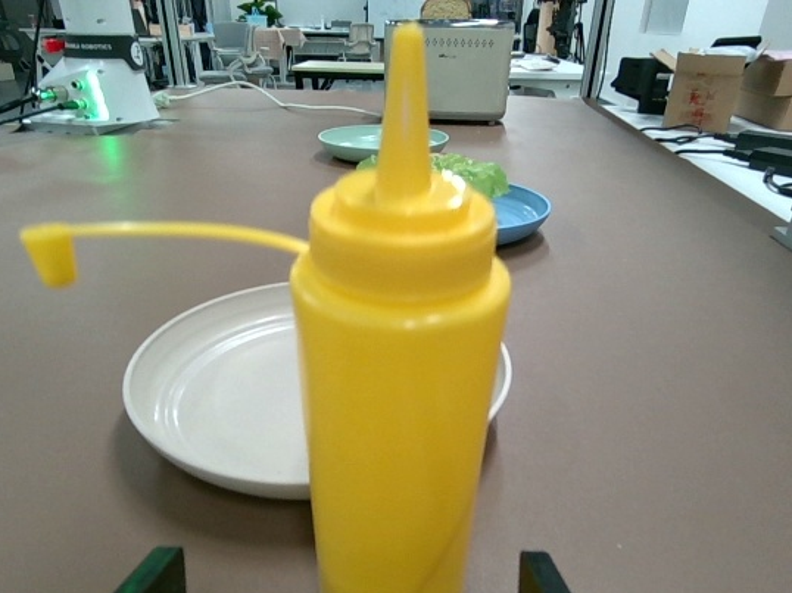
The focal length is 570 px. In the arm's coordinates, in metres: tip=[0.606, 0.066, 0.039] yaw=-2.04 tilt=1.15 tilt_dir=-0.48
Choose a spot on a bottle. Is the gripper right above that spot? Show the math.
Bottle: pixel (398, 381)
Going straight down, the gripper lands at: (357, 563)
Gap right in the picture ≈ 0.011 m
Gap up in the picture ≈ -0.018 m, after correcting for the viewing angle (in raw pixels, the point is above the landing spot)
Picture right, in the arm's axes = (cos(yaw), sin(yaw)) = (cos(-2.04), sin(-2.04)) = (-0.452, -0.892)
Picture up, in the arm's axes = (-sin(yaw), cos(yaw)) = (0.892, -0.452)
Move = gap right × picture right + gap up × picture up = 0.011 × (-0.452, -0.892) + (-0.018) × (0.892, -0.452) = (-0.021, -0.002) m
Goal = tip + move = (0.606, 0.066) + (-0.021, -0.002) = (0.585, 0.064) m
Distance to move = √((-0.021)² + (-0.002)²) = 0.021 m
Lined up (within 0.02 m)? 0.021 ≥ 0.02, so no
